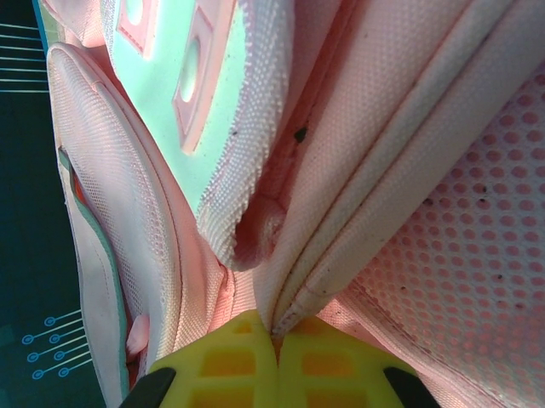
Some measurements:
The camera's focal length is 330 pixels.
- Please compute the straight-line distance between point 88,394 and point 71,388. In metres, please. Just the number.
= 0.039
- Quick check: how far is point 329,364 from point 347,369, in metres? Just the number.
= 0.004
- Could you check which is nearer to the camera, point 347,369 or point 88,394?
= point 347,369
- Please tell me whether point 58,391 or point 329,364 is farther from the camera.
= point 58,391
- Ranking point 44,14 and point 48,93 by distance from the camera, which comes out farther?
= point 48,93
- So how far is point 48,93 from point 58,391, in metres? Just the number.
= 0.586
